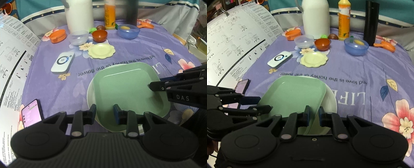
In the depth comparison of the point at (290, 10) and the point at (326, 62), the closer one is the point at (326, 62).
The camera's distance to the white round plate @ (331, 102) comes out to 212 millimetres.
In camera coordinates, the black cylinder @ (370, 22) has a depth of 303 millimetres.
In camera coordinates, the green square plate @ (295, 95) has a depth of 187 millimetres.
